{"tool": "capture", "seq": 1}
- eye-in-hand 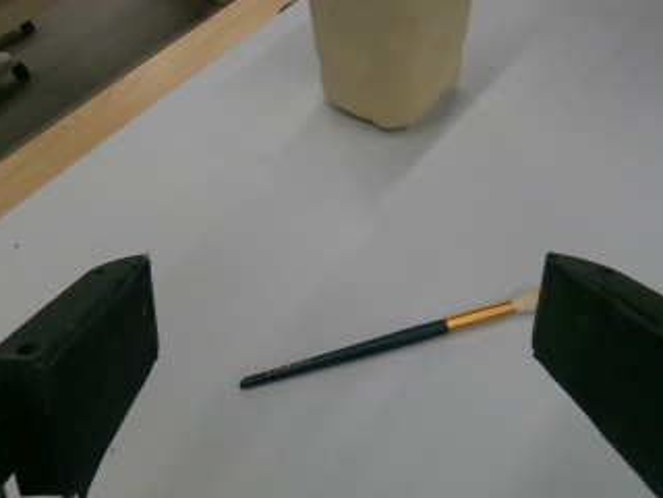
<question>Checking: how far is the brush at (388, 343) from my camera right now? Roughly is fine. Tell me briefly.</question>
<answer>Its depth is about 23 cm.</answer>
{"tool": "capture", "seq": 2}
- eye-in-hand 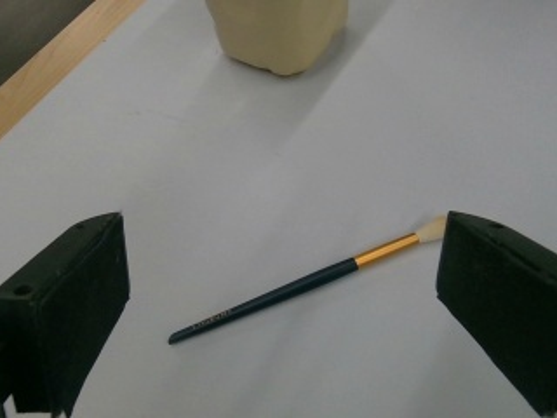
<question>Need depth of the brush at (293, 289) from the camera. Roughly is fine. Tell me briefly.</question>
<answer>It's 21 cm away.</answer>
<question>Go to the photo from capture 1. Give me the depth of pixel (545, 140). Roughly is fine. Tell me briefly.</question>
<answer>30 cm.</answer>
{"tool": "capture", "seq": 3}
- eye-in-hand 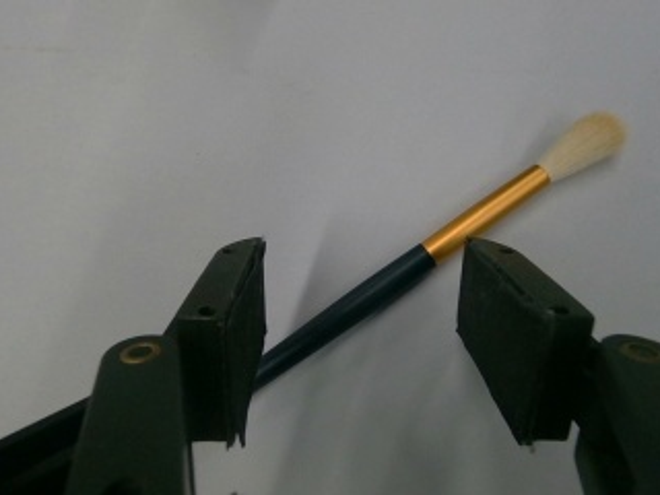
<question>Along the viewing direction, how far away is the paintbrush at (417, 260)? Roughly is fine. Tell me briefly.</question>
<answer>The paintbrush at (417, 260) sits about 12 cm away.</answer>
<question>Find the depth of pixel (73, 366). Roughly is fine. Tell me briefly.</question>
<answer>About 14 cm.</answer>
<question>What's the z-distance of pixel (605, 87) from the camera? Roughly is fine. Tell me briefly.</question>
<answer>It's 12 cm away.</answer>
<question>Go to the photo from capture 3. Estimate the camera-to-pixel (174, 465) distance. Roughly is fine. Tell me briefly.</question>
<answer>About 5 cm.</answer>
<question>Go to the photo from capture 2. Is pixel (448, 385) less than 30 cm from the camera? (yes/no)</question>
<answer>yes</answer>
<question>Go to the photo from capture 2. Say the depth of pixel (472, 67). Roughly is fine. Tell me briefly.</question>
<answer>Somewhere near 26 cm.</answer>
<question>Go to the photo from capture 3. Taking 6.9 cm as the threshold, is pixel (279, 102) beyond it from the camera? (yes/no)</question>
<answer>yes</answer>
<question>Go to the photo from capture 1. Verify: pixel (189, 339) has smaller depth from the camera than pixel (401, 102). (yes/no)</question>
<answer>yes</answer>
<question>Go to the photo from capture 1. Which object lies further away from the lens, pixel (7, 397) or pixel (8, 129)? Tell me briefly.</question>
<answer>Looks like pixel (8, 129).</answer>
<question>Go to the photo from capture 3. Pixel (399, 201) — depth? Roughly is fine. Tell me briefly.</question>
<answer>That's 13 cm.</answer>
